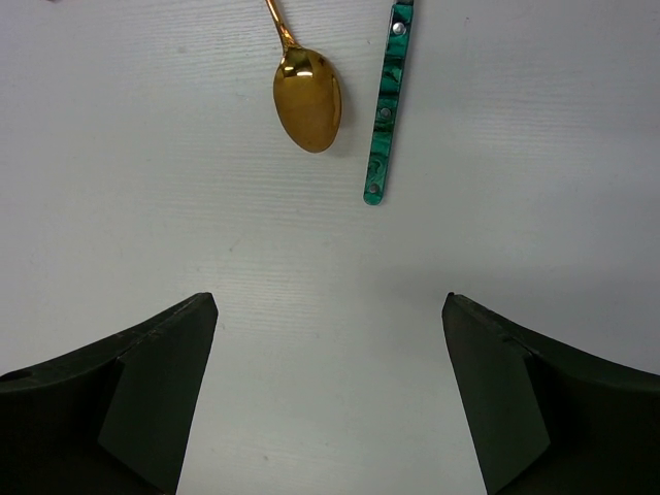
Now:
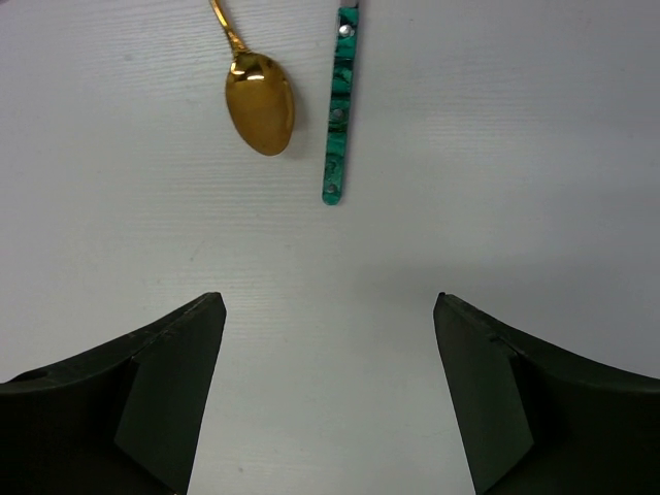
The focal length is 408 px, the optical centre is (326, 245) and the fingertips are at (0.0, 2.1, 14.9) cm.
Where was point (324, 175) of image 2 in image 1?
[367, 175]
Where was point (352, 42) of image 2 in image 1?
[404, 40]
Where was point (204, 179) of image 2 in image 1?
[248, 173]
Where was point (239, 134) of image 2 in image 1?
[285, 130]
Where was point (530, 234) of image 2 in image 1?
[575, 244]
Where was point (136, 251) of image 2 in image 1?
[178, 238]
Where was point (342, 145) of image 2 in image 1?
[388, 145]
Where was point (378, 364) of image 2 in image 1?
[405, 366]
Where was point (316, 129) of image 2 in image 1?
[362, 127]
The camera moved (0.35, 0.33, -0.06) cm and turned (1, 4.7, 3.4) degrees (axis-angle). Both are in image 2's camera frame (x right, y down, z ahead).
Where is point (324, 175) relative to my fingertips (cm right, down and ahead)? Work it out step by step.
In image 1: (367, 175)
Lens distortion: small
With the camera's turn undone = (367, 175) rotated by (-1, -4.7, -3.4) degrees = (329, 181)
Parallax in y = 181 − 175 = 6 px, too small to triangulate
Depth by eye ≈ 25.9 cm
Right of the camera = (x − centre x) × depth ÷ focal length = (324 − 326) × 25.9 ÷ 408 = -0.1 cm
Down from the camera = (y − centre y) × depth ÷ focal length = (175 − 245) × 25.9 ÷ 408 = -4.4 cm
Offset = (right, down, depth) − fingertips = (-0.1, -4.4, 25.9) − (0.0, 2.1, 14.9) = (-0.1, -6.5, 11.0) cm
Between the fingers? no
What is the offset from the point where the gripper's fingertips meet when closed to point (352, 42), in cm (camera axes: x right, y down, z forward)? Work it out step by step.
In image 1: (404, 40)
Lens distortion: small
With the camera's turn undone = (404, 40) rotated by (-1, -4.7, -3.4) degrees = (357, 48)
Parallax in y = 48 − 42 = 6 px, too small to triangulate
Depth by eye ≈ 23.1 cm
Right of the camera = (x − centre x) × depth ÷ focal length = (352 − 326) × 23.1 ÷ 408 = 1.5 cm
Down from the camera = (y − centre y) × depth ÷ focal length = (42 − 245) × 23.1 ÷ 408 = -11.5 cm
Offset = (right, down, depth) − fingertips = (1.5, -11.5, 23.1) − (0.0, 2.1, 14.9) = (1.5, -13.6, 8.2) cm
Between the fingers? no
